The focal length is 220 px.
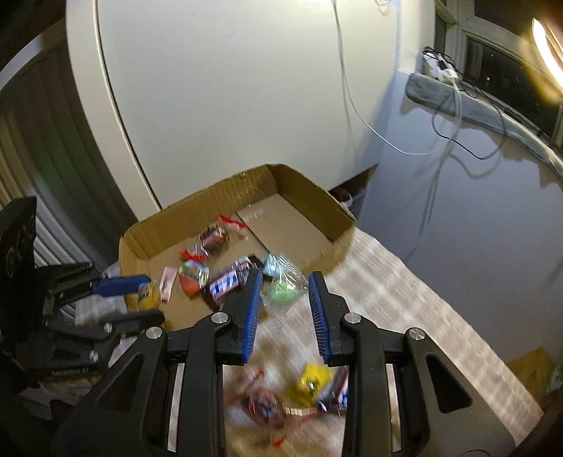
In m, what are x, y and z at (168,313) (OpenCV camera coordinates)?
(-0.137, 0.110, 0.219)

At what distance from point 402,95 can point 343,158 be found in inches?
10.25

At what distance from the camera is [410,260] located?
70.1 centimetres

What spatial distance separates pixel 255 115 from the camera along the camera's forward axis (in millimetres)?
314

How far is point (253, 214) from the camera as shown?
1.060 ft

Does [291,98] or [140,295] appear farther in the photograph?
[291,98]

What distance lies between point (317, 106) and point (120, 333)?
442 millimetres

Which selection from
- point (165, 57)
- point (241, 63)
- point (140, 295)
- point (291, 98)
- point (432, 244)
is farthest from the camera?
point (432, 244)

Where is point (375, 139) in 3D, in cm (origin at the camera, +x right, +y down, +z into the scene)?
(26.7, -24.1, 55.4)

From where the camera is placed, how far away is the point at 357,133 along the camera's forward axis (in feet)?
1.618

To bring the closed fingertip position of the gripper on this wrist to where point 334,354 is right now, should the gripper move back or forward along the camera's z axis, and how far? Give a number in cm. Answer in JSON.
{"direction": "back", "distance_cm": 6.5}

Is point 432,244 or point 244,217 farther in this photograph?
point 432,244

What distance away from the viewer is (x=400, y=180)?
1.999 feet

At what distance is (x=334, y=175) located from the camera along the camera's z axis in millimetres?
542

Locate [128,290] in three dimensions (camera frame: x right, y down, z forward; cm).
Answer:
(-14.1, 6.2, 15.5)

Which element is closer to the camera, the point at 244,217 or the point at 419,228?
the point at 244,217

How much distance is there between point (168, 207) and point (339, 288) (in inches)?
9.49

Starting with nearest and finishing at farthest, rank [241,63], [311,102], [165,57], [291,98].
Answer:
1. [165,57]
2. [241,63]
3. [291,98]
4. [311,102]

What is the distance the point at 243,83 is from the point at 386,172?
550 mm

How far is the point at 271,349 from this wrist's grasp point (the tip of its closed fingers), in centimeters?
11.8

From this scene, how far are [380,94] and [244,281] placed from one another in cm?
54.1

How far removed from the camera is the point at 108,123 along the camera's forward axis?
178 mm

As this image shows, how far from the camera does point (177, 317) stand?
215mm

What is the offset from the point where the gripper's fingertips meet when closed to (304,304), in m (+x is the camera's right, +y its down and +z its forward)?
(0.024, 0.056, 0.102)

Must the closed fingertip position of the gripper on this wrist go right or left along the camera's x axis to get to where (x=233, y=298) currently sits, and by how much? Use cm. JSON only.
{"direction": "left", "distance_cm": 2.3}

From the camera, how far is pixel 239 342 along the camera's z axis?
68 mm

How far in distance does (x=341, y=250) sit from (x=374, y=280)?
61 millimetres
